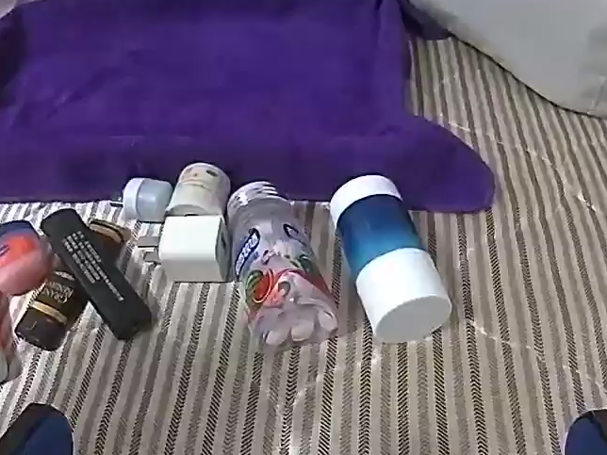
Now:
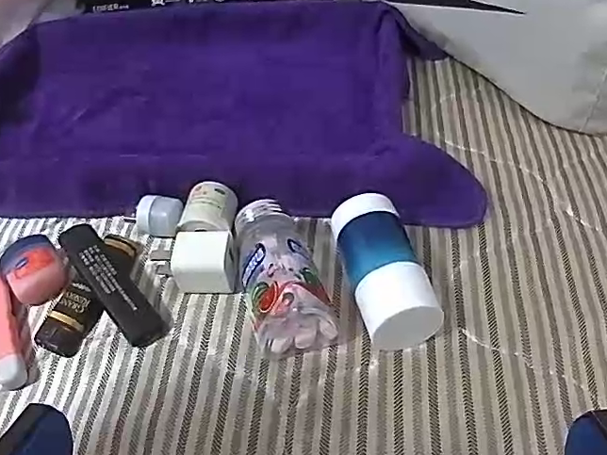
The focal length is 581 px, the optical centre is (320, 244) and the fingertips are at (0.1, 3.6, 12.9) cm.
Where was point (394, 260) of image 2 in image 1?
[398, 246]
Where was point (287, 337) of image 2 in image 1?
[284, 329]
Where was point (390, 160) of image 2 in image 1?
[393, 141]
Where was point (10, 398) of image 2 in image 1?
out of view
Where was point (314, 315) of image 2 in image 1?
[312, 305]
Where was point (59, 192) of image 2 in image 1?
[44, 176]
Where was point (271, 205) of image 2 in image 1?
[266, 188]
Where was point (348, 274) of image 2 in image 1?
[348, 262]
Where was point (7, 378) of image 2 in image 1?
out of view
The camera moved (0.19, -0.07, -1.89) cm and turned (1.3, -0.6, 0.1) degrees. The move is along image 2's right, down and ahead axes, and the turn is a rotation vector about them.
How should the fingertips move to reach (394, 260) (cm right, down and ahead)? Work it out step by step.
In image 1: (398, 246)
Lens distortion: small
With the camera's turn undone = (398, 246) rotated by (-1.3, 0.6, -0.1) degrees = (404, 259)
Disparity in x = 404 - 394 = 10 px
Pixels from centre = 404 - 320 = 84 px
Depth = (focal length × move right - pixels from centre × move ahead) / disparity = (581 × 0.19 - 84 × (-1.89)) / 10 = (110.39 - (-158.76)) / 10 = 269.15 / 10 = 26.9 cm
Right of the camera = (x - centre x) × depth / focal length = (394 - 320) × 26.9 / 581 = 3.4 cm
Down from the camera = (y - centre y) × depth / focal length = (260 - 244) × 26.9 / 581 = 0.7 cm
Offset = (right, down, depth) - fingertips = (3.4, 0.7, 26.9) - (0.1, 3.6, 12.9) = (3.3, -2.9, 14.0) cm
Between the fingers? no
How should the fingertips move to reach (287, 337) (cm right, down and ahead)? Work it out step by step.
In image 1: (284, 329)
Lens distortion: small
With the camera's turn undone = (284, 329) rotated by (-1.3, 0.6, -0.1) degrees = (290, 343)
Disparity in y = 343 - 337 = 6 px, too small to triangulate
Depth by eye ≈ 26.8 cm
Right of the camera = (x - centre x) × depth / focal length = (287 - 320) × 26.8 / 581 = -1.5 cm
Down from the camera = (y - centre y) × depth / focal length = (337 - 244) × 26.8 / 581 = 4.3 cm
Offset = (right, down, depth) - fingertips = (-1.5, 4.3, 26.8) - (0.1, 3.6, 12.9) = (-1.6, 0.7, 13.9) cm
Between the fingers? no
